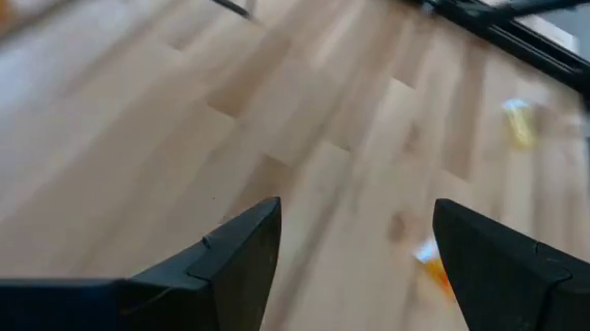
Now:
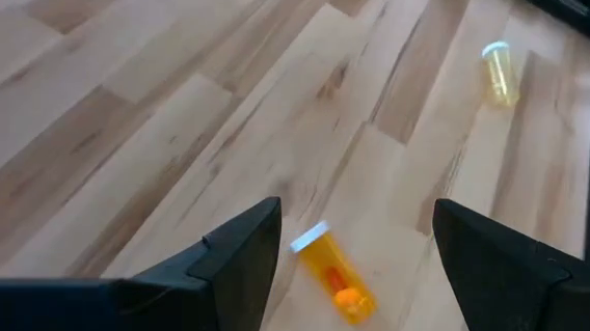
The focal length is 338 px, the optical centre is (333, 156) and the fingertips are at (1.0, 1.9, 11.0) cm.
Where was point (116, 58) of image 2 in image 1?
[270, 133]
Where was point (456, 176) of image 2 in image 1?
[504, 202]
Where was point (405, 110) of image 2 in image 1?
[461, 155]
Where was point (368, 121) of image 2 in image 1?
[439, 166]
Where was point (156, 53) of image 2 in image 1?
[293, 127]
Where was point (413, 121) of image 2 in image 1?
[468, 163]
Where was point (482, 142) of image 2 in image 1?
[516, 175]
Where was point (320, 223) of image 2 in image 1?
[429, 241]
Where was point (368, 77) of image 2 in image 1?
[432, 132]
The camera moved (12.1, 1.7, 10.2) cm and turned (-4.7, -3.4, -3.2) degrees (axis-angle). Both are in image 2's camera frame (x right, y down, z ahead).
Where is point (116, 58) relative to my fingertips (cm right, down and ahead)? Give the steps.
Same point in image 1: (270, 133)
Lens distortion: small
Without the rotation = (270, 133) rotated by (4.7, 3.4, 3.2) degrees = (292, 102)
Shift in x = 292 - 116 = 176 px
Pixels from centre = 292 - 333 = -41 px
Depth = (focal length · move right - pixels from centre · move ahead) / shift = (338 · 12.1 - (-41) · 10.2) / 176 = (4089.8 - (-418.2)) / 176 = 4508 / 176 = 25.6 cm
Right of the camera ≈ -16.6 cm
Down from the camera ≈ -7.5 cm
From the fingertips = (right, down, depth) - fingertips = (-16.6, -7.5, 25.6) - (1.0, 1.9, 11.0) = (-17.6, -9.4, 14.6) cm
Between the fingers? no
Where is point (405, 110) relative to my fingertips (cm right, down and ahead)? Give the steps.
Same point in image 1: (461, 155)
Lens distortion: small
Without the rotation = (461, 155) rotated by (4.7, 3.4, 3.2) degrees = (486, 135)
Shift in x = 486 - 405 = 81 px
Pixels from centre = 486 - 333 = 153 px
Depth = (focal length · move right - pixels from centre · move ahead) / shift = (338 · 12.1 - 153 · 10.2) / 81 = (4089.8 - 1560.6) / 81 = 2529.2 / 81 = 31.2 cm
Right of the camera = (x - centre x) · depth / focal length = (405 - 333) · 31.2 / 338 = 6.6 cm
Down from the camera = (y - centre y) · depth / focal length = (110 - 156) · 31.2 / 338 = -4.2 cm
From the fingertips = (right, down, depth) - fingertips = (6.6, -4.2, 31.2) - (1.0, 1.9, 11.0) = (5.6, -6.1, 20.2) cm
Between the fingers? no
